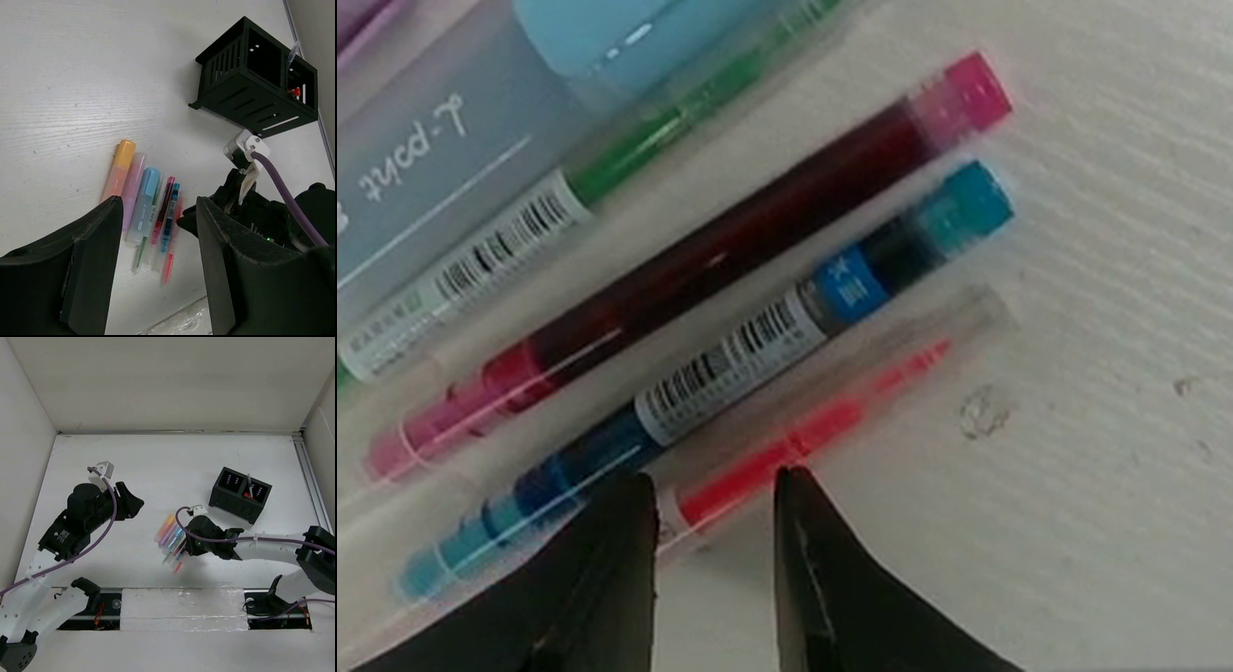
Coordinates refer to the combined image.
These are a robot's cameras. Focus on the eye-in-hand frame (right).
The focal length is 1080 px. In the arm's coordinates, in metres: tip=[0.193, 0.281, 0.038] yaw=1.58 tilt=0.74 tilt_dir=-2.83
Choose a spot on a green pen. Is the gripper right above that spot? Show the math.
Green pen: pixel (638, 157)
Where the gripper would land: (730, 475)
Error right in the picture ≈ -0.011 m
Error up in the picture ≈ 0.046 m
Picture right, in the arm's axes = (cos(yaw), sin(yaw)) = (cos(1.58), sin(1.58)) = (-0.009, 1.000)
Picture up, in the arm's axes = (-sin(yaw), cos(yaw)) = (-1.000, -0.009)
Move = error right × picture right + error up × picture up = -0.011 × (-0.009, 1.000) + 0.046 × (-1.000, -0.009) = (-0.046, -0.011) m
Target = tip + move = (0.193, 0.281) + (-0.046, -0.011) = (0.147, 0.270) m
Distance to move = √((-0.046)² + (-0.011)²) = 0.047 m
Lined up (within 0.02 m)? 0.047 ≥ 0.02, so no
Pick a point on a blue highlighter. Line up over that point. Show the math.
Blue highlighter: pixel (556, 42)
Where the gripper would land: (730, 475)
Error right in the picture ≈ -0.016 m
Error up in the picture ≈ 0.060 m
Picture right, in the arm's axes = (cos(yaw), sin(yaw)) = (cos(1.58), sin(1.58)) = (-0.009, 1.000)
Picture up, in the arm's axes = (-sin(yaw), cos(yaw)) = (-1.000, -0.009)
Move = error right × picture right + error up × picture up = -0.016 × (-0.009, 1.000) + 0.060 × (-1.000, -0.009) = (-0.060, -0.017) m
Target = tip + move = (0.193, 0.281) + (-0.060, -0.017) = (0.133, 0.264) m
Distance to move = √((-0.060)² + (-0.017)²) = 0.062 m
Lined up already (within 0.02 m)? 0.062 ≥ 0.02, so no
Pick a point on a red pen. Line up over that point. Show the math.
Red pen: pixel (813, 422)
Where the gripper would land: (730, 475)
Error right in the picture ≈ 0.012 m
Error up in the picture ≈ 0.009 m
Picture right, in the arm's axes = (cos(yaw), sin(yaw)) = (cos(1.58), sin(1.58)) = (-0.009, 1.000)
Picture up, in the arm's axes = (-sin(yaw), cos(yaw)) = (-1.000, -0.009)
Move = error right × picture right + error up × picture up = 0.012 × (-0.009, 1.000) + 0.009 × (-1.000, -0.009) = (-0.009, 0.012) m
Target = tip + move = (0.193, 0.281) + (-0.009, 0.012) = (0.184, 0.293) m
Distance to move = √((-0.009)² + 0.012²) = 0.015 m
Lined up already (within 0.02 m)? 0.015 < 0.02, so yes
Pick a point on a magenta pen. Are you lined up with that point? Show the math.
Magenta pen: pixel (693, 266)
Where the gripper would land: (730, 475)
Error right in the picture ≈ -0.004 m
Error up in the picture ≈ 0.031 m
Picture right, in the arm's axes = (cos(yaw), sin(yaw)) = (cos(1.58), sin(1.58)) = (-0.009, 1.000)
Picture up, in the arm's axes = (-sin(yaw), cos(yaw)) = (-1.000, -0.009)
Move = error right × picture right + error up × picture up = -0.004 × (-0.009, 1.000) + 0.031 × (-1.000, -0.009) = (-0.031, -0.004) m
Target = tip + move = (0.193, 0.281) + (-0.031, -0.004) = (0.162, 0.277) m
Distance to move = √((-0.031)² + (-0.004)²) = 0.031 m
Lined up (within 0.02 m)? 0.031 ≥ 0.02, so no
